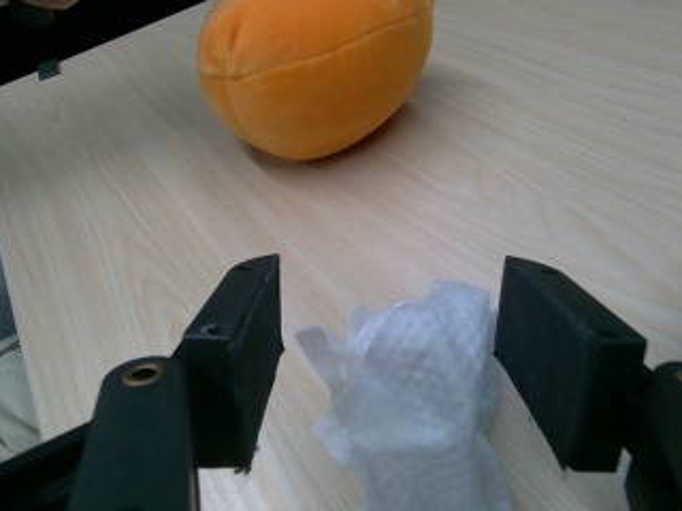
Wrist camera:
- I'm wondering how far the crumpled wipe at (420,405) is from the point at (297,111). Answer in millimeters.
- About 177 mm.
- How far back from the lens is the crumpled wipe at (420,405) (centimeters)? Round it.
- About 11 cm.
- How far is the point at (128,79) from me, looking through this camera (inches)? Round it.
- About 17 in.
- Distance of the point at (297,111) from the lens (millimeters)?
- About 241 mm.
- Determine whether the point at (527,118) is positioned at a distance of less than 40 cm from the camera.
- Yes.
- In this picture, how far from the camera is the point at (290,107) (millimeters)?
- About 238 mm.
